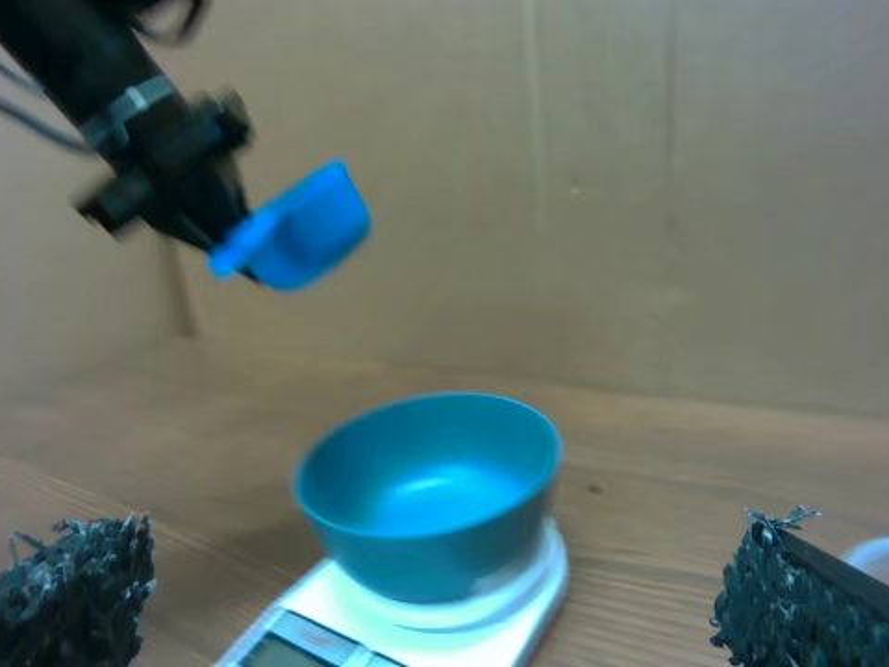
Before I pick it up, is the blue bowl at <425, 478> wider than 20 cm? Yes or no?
no
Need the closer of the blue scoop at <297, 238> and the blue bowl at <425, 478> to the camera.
blue scoop
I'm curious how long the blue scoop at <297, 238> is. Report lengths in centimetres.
8.2
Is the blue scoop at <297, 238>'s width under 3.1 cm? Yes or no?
no
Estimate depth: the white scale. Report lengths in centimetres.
36.0
